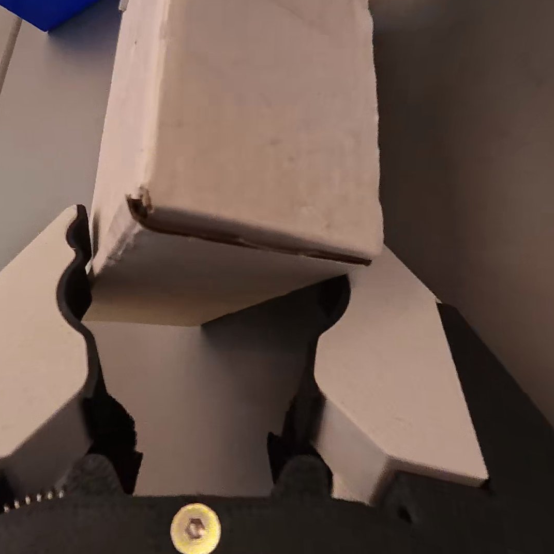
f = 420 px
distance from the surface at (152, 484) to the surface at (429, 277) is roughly 5.2 inches
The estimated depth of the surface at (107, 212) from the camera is 3.7 inches.
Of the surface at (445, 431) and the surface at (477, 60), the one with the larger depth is the surface at (477, 60).
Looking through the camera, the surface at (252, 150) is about 3.0 inches away.
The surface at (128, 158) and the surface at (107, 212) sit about 0.8 inches from each other.
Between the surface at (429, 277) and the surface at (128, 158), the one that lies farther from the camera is the surface at (429, 277).
